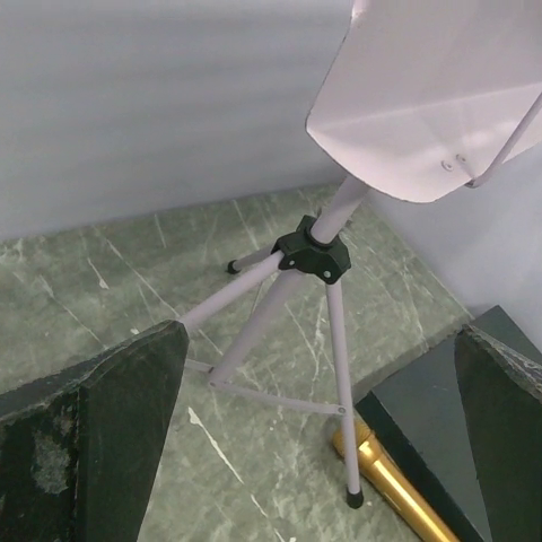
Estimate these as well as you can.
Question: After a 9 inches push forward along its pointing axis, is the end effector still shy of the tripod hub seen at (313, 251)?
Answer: No.

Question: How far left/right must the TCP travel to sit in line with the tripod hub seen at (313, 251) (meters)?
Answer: Left 0.015 meters.

